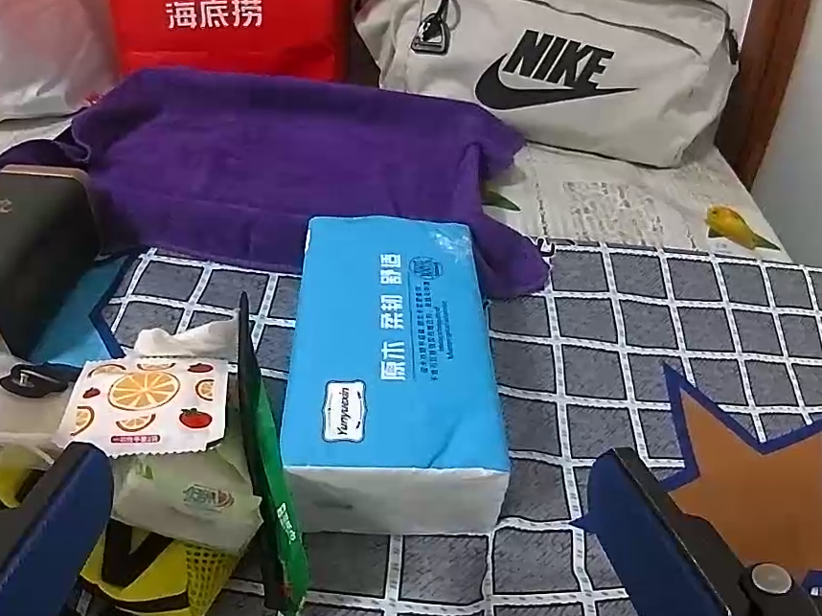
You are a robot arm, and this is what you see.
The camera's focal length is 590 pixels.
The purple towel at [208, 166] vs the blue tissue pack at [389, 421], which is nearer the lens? The blue tissue pack
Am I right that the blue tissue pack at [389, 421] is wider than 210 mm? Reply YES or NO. NO
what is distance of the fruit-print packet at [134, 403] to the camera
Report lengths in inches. 8.4 in
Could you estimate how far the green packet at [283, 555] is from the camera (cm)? 19.3 cm
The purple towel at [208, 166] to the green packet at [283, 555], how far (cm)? 33.5 cm
